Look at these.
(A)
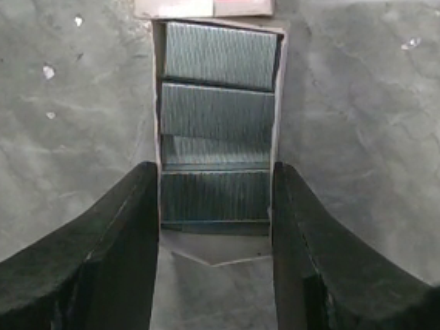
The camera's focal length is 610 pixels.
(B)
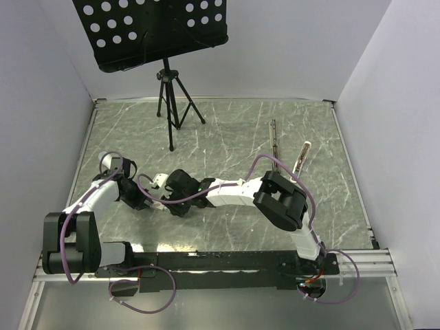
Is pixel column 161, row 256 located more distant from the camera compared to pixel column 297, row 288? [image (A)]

Yes

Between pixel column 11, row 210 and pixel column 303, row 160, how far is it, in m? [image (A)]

Pixel column 303, row 160 and pixel column 11, row 210 are 0.080 m apart.

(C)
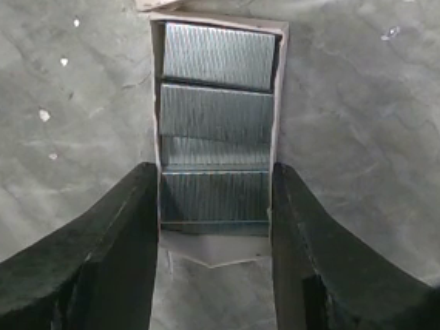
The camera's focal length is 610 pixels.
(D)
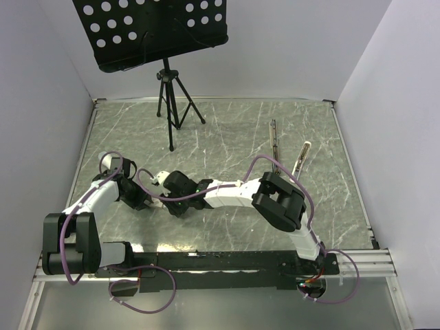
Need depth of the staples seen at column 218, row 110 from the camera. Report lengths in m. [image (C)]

The camera sees the staples seen at column 218, row 110 at a depth of 0.139 m.

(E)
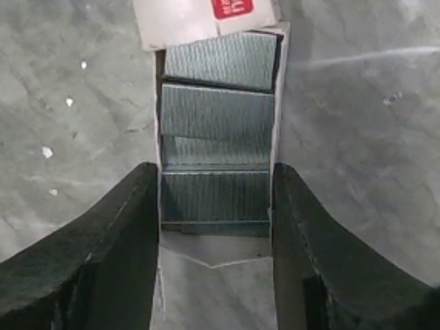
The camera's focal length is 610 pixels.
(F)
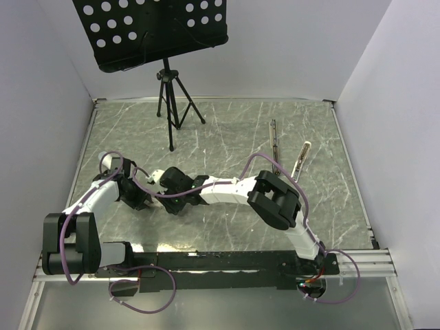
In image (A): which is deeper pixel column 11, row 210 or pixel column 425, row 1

For pixel column 11, row 210 versus pixel column 425, row 1, the deeper object is pixel column 11, row 210.

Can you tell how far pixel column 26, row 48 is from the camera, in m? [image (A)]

In camera coordinates, pixel column 26, row 48 has a depth of 0.154 m.

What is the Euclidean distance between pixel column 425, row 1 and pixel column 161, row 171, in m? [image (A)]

As the crow flies, pixel column 425, row 1 to pixel column 161, row 171 is 0.074 m.

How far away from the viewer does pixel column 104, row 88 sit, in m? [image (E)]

Along the camera's viewing axis, pixel column 104, row 88 is 0.155 m out.

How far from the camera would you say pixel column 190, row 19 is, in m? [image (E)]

Pixel column 190, row 19 sits 0.135 m from the camera.

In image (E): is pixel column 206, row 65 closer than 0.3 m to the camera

Yes

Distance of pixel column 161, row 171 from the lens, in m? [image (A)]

Pixel column 161, row 171 has a depth from the camera of 0.148 m.

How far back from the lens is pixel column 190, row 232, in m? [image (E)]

The range from the camera to pixel column 190, row 232 is 0.149 m.

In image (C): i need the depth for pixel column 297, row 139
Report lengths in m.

Pixel column 297, row 139 is at a depth of 0.149 m.

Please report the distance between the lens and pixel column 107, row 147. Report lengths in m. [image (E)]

Seen from the camera, pixel column 107, row 147 lies at a depth of 0.159 m.

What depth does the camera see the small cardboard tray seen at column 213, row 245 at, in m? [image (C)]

The distance from the camera to the small cardboard tray seen at column 213, row 245 is 0.150 m.

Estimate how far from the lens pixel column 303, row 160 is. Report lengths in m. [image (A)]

Pixel column 303, row 160 has a depth from the camera of 0.151 m.

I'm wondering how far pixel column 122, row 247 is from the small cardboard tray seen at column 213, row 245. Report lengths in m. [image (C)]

The estimated distance from pixel column 122, row 247 to the small cardboard tray seen at column 213, row 245 is 0.053 m.

